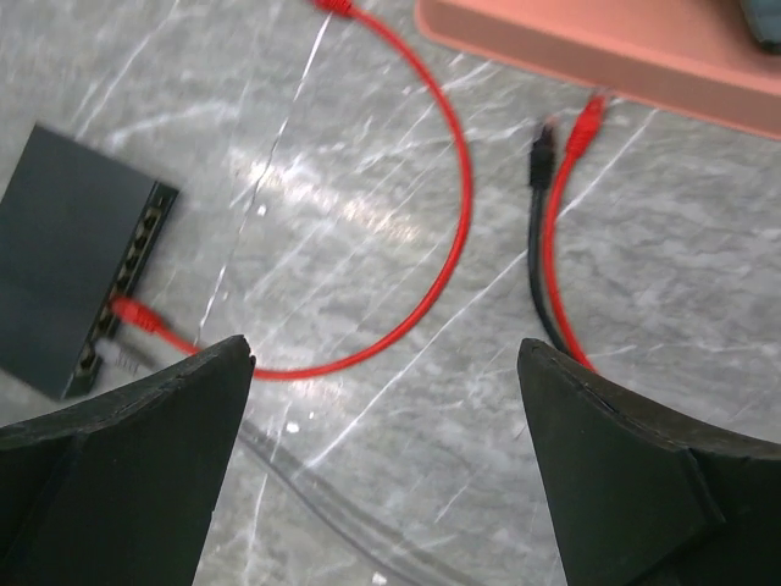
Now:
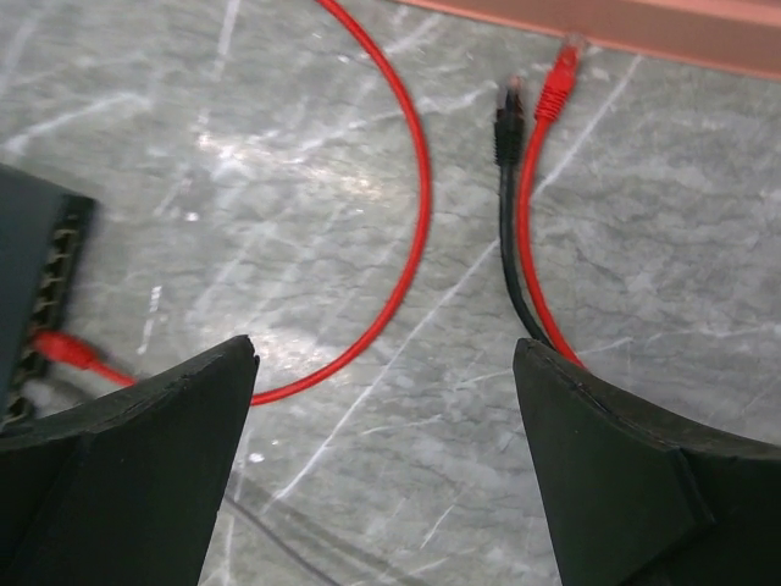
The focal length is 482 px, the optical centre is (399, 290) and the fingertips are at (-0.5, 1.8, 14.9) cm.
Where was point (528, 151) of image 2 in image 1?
[557, 179]
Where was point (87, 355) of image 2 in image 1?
[153, 322]
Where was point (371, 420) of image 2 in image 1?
[400, 401]
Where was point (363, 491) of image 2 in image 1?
[386, 466]
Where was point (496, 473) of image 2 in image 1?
[508, 458]
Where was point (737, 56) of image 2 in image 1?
[737, 115]
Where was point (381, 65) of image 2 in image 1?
[437, 99]
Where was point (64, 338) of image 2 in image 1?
[135, 306]
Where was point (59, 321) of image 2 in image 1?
[132, 291]
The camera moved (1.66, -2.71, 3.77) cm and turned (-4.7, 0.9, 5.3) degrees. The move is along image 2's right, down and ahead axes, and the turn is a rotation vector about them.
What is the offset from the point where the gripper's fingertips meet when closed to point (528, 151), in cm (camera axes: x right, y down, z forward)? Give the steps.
In image 1: (557, 179)
Lens distortion: small
With the camera's turn undone = (557, 179) rotated by (4.7, -0.9, -5.3) degrees = (539, 123)
Disparity in y = 123 - 151 = -28 px
Pixels from centre = 123 - 290 = -167 px
Depth = (focal length · move down - pixels from centre · move ahead) / disparity = (482 · (-2.71) - (-167) · 3.77) / (-28) = (-1306.22 - (-629.59)) / (-28) = -676.63 / (-28) = 24.2 cm
Right of the camera = (x - centre x) · depth / focal length = (528 - 399) · 24.2 / 482 = 6.5 cm
Down from the camera = (y - centre y) · depth / focal length = (151 - 290) · 24.2 / 482 = -7.0 cm
Offset = (right, down, depth) - fingertips = (6.5, -7.0, 24.2) - (-0.5, 1.8, 14.9) = (7.0, -8.8, 9.3) cm
If I closed now, would that point be between the fingertips? no
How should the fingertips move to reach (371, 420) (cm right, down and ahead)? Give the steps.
In image 1: (400, 401)
Lens distortion: small
With the camera's turn undone = (400, 401) rotated by (4.7, -0.9, -5.3) degrees = (401, 360)
Disparity in y = 360 - 420 = -60 px
Pixels from centre = 360 - 290 = 70 px
Depth = (focal length · move down - pixels from centre · move ahead) / disparity = (482 · (-2.71) - 70 · 3.77) / (-60) = (-1306.22 - 263.9) / (-60) = -1570.12 / (-60) = 26.2 cm
Right of the camera = (x - centre x) · depth / focal length = (371 - 399) · 26.2 / 482 = -1.5 cm
Down from the camera = (y - centre y) · depth / focal length = (420 - 290) · 26.2 / 482 = 7.1 cm
Offset = (right, down, depth) - fingertips = (-1.5, 7.1, 26.2) - (-0.5, 1.8, 14.9) = (-1.0, 5.3, 11.3) cm
If I closed now, would that point be between the fingertips? no
